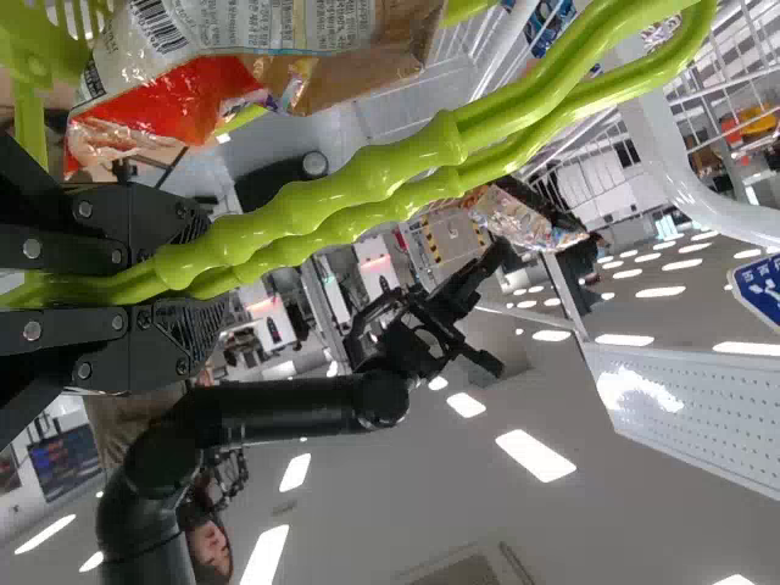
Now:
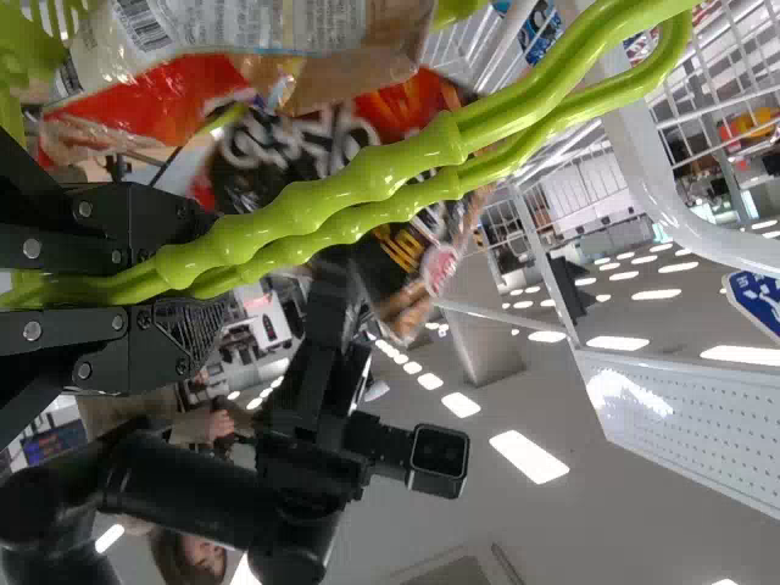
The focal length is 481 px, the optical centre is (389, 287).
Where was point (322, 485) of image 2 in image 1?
moved
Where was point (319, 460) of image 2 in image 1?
moved
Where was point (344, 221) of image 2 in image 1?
moved
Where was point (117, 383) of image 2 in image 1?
on the gripper
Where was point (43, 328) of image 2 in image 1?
on the gripper
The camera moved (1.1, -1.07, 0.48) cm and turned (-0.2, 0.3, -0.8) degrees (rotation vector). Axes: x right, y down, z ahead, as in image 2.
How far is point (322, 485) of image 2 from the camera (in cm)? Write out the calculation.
In image 1: it moved, so can't triangulate
Depth by eye ≈ 30.8 cm
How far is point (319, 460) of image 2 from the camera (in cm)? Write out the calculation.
In image 1: it moved, so can't triangulate
Depth by eye ≈ 30.7 cm
